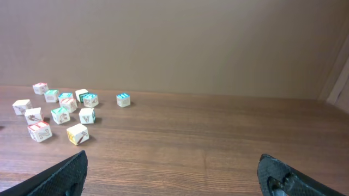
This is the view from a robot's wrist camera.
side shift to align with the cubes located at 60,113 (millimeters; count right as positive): -280
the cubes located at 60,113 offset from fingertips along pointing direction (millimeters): 303
